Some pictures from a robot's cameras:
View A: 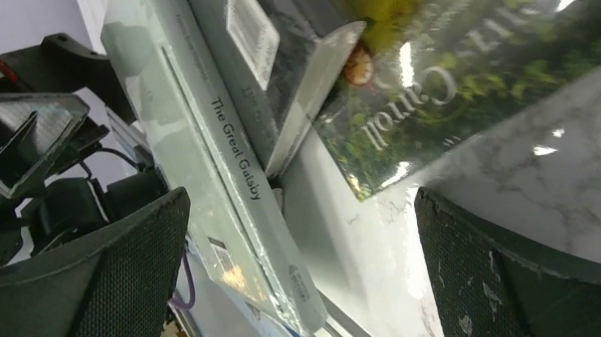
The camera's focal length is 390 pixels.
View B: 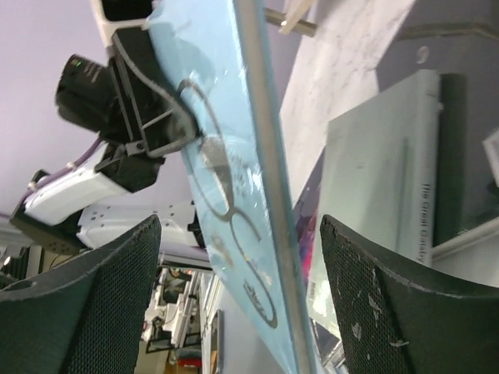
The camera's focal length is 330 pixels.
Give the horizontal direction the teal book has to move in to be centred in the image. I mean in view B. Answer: left
